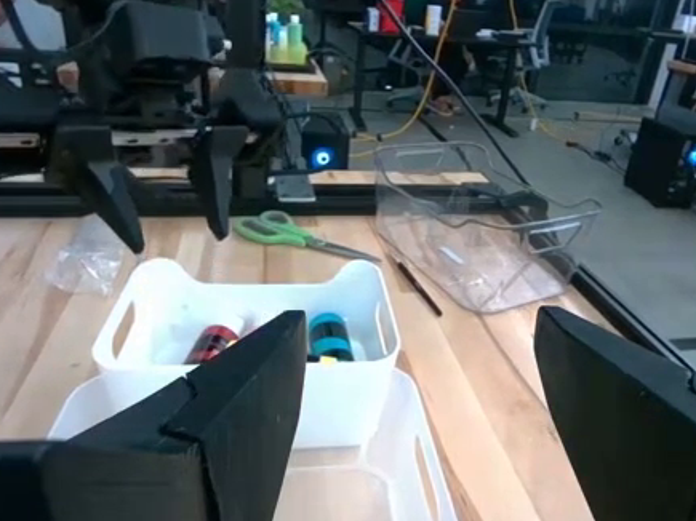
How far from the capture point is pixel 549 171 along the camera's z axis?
3.687 meters

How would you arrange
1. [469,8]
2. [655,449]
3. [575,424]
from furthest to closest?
[469,8], [575,424], [655,449]

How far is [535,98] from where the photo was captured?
469.4 cm

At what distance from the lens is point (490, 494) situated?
0.349 meters

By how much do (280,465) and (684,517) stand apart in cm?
6.0

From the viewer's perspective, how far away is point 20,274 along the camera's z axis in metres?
0.554

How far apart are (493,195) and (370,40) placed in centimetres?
373.2

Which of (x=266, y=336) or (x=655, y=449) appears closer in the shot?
(x=655, y=449)

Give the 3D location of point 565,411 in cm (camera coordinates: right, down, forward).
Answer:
(3.9, 2.7, 9.1)

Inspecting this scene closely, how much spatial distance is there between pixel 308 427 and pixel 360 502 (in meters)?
0.059

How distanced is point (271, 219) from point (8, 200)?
1.067 ft

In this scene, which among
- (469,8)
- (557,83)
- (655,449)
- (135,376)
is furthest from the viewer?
(557,83)

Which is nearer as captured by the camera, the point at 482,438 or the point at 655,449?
the point at 655,449

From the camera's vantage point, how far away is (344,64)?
453.1 centimetres

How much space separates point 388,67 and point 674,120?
232.6 cm

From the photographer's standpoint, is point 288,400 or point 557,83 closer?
point 288,400

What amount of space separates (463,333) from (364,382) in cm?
20.9

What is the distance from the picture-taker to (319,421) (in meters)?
0.341

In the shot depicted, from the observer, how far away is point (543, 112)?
4.768 m

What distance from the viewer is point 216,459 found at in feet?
0.207

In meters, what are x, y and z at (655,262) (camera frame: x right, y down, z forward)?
(1.560, 0.013, 2.539)

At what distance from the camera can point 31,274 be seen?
1.822 feet

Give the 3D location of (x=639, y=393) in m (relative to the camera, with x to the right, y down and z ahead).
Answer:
(0.040, 0.019, 0.070)
